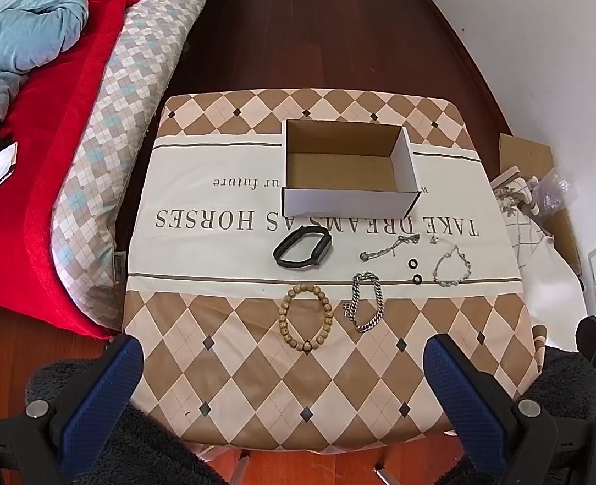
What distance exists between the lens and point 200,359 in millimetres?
383

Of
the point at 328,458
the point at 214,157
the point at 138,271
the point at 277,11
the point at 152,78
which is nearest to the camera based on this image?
the point at 138,271

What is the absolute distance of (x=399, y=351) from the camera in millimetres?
398

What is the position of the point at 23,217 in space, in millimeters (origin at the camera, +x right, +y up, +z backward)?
(-421, 37, -393)

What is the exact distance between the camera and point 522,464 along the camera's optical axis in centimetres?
5.0

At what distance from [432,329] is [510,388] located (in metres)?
0.16

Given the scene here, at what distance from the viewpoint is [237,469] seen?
0.63 metres

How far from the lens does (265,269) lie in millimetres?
436

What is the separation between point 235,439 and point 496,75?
1.54 meters

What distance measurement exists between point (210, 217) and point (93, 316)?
300mm

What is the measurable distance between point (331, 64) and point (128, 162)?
3.562ft

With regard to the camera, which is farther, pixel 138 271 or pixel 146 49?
pixel 146 49

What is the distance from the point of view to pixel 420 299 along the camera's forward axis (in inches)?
16.85

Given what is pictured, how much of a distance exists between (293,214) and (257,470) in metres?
0.63

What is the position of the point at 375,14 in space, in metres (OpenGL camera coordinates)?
(0.452, 1.281, -1.556)

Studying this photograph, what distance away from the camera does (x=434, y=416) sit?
0.36 metres

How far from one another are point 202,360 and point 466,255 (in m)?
0.39

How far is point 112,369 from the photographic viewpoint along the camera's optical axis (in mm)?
86

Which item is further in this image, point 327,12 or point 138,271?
point 327,12

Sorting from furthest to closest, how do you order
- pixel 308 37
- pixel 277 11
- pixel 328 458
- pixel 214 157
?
pixel 277 11 → pixel 308 37 → pixel 328 458 → pixel 214 157

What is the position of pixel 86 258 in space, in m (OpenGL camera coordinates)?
(-0.321, -0.026, -0.443)

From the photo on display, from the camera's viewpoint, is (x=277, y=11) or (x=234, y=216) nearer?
(x=234, y=216)

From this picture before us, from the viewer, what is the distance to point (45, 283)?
426mm
